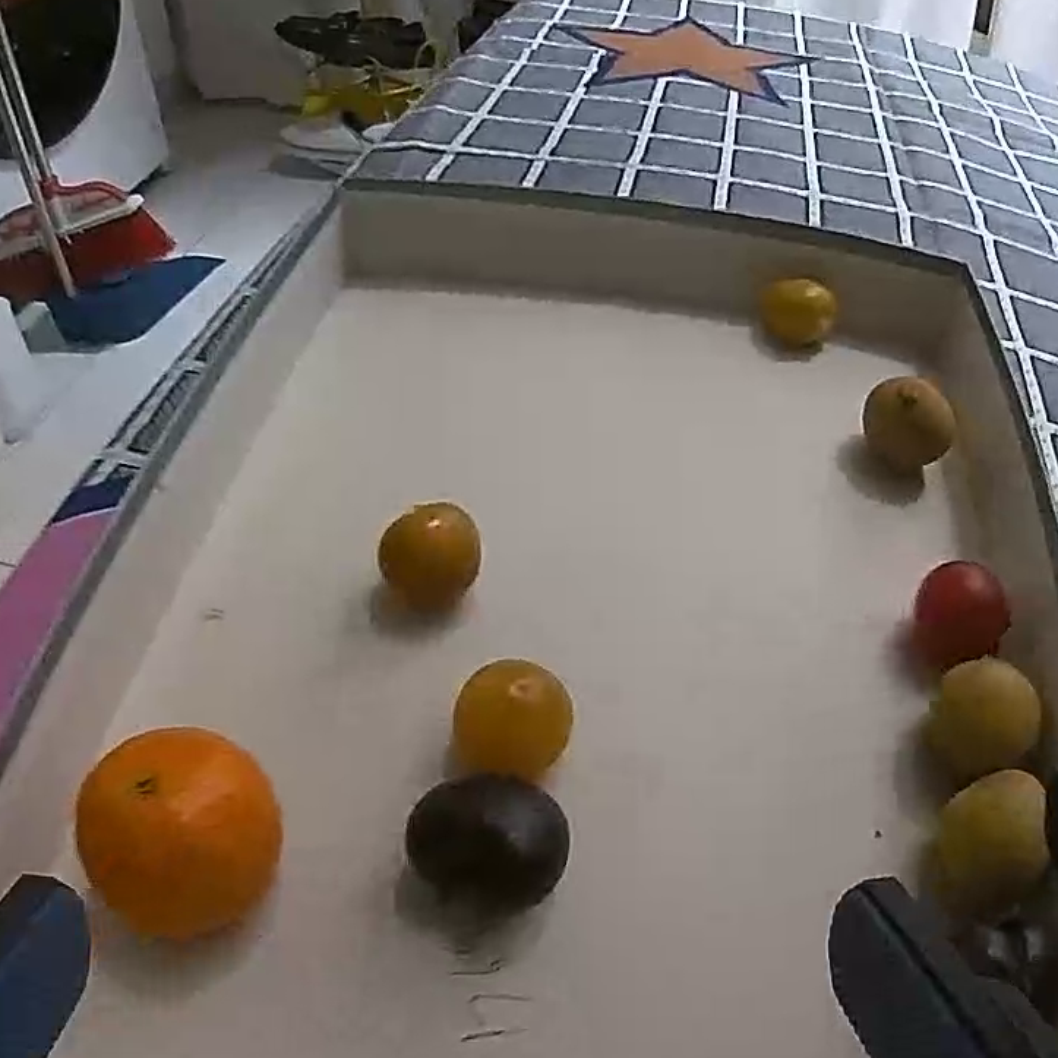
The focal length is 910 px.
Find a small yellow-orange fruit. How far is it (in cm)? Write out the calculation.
Pixel: (512, 719)
Edge pixels: (452, 710), (572, 729)
Size in the image = √((572 − 452)² + (729 − 710)²) = 121 px
Physical size ≈ 2.3 cm
Distance = focal length × physical size / size in the image = 910 × 2.3 / 121 = 17.3 cm
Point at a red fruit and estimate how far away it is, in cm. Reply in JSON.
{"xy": [959, 613], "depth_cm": 18.0}
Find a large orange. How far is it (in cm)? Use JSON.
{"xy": [176, 833], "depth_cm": 14.4}
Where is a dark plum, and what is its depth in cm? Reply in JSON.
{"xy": [488, 843], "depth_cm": 15.0}
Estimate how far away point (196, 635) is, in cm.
20.6
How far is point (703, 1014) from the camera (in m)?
0.150
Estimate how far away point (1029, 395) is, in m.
0.247
